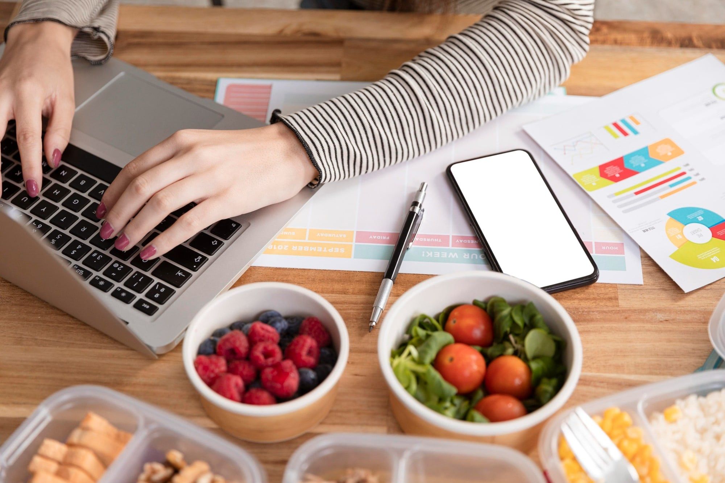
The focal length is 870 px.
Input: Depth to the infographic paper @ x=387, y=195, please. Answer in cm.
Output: 73.7
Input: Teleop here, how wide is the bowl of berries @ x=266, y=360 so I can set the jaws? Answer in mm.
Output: 105
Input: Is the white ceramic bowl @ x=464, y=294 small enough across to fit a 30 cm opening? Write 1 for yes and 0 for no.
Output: 1
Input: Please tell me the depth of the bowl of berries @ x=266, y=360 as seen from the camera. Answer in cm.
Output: 56.9
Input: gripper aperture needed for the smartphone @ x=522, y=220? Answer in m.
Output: 0.073
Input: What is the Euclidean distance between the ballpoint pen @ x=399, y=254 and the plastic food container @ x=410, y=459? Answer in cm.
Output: 19.0
